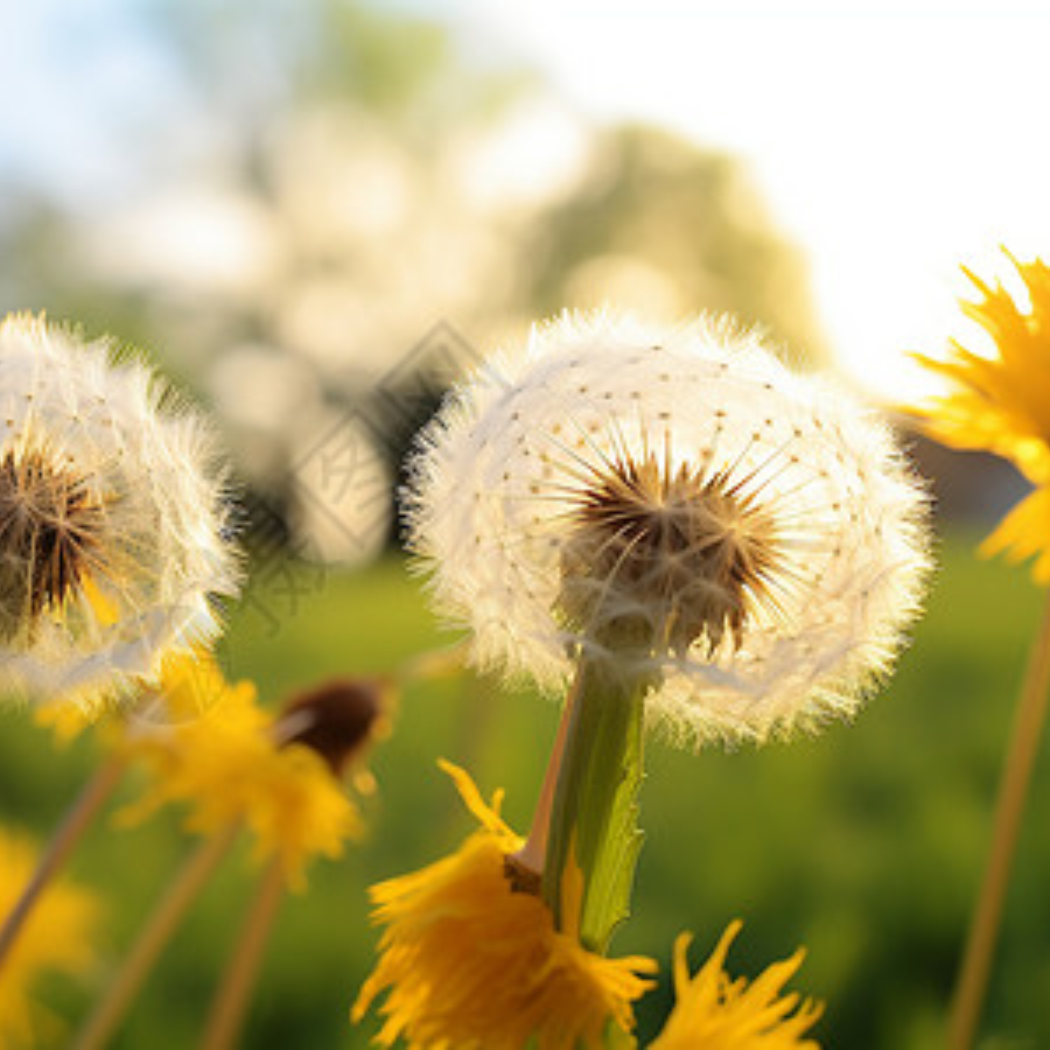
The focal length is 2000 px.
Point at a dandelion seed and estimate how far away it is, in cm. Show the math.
Location: (670, 526)
Endpoints: (425, 446), (915, 603)
Size in pixels = √((915 - 425)² + (603 - 446)²) = 515 px
Physical size ≈ 4.7 cm
Distance from the camera = focal length × physical size / size in pixels = 2000 × 4.7 / 515 = 18.3 cm
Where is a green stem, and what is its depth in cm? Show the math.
Location: (596, 806)
Endpoints: (586, 946), (610, 666)
Size in pixels = √((610 - 586)² + (946 - 666)²) = 281 px
Physical size ≈ 2.3 cm
Distance from the camera = focal length × physical size / size in pixels = 2000 × 2.3 / 281 = 16.4 cm
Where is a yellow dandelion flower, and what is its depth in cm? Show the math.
Location: (264, 764)
Endpoints: (131, 750), (341, 771)
Size in pixels = √((341 - 131)² + (771 - 750)²) = 211 px
Physical size ≈ 2.5 cm
Distance from the camera = focal length × physical size / size in pixels = 2000 × 2.5 / 211 = 23.7 cm
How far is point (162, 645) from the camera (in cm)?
18.3
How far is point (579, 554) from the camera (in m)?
0.180
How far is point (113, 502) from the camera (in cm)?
19.2
